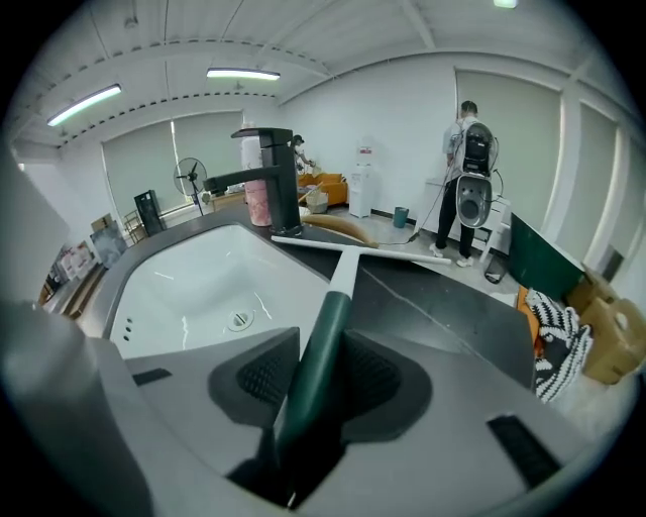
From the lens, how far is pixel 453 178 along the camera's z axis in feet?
3.669

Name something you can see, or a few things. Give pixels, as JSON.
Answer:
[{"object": "handle", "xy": [329, 332]}]

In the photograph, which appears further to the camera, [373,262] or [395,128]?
[395,128]

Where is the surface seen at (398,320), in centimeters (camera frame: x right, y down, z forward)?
(6.6, 5.9, 12.6)

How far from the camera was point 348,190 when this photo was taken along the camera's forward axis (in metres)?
2.894

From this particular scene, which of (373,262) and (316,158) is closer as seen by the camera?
(373,262)

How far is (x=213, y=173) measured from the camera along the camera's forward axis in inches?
111.14

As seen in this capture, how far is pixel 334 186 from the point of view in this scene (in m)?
2.658

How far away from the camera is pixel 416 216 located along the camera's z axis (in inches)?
85.64

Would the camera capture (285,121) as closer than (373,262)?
No

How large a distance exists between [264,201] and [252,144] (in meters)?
0.117

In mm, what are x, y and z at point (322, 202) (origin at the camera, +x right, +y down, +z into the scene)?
(-50, -871, 2406)

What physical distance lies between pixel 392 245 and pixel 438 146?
155.5cm

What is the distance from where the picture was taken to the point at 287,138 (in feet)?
0.704

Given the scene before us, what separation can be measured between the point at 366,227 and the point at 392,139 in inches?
57.26

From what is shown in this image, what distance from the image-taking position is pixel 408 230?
2070 millimetres

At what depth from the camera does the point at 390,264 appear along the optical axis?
198mm

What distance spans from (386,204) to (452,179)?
1362 mm
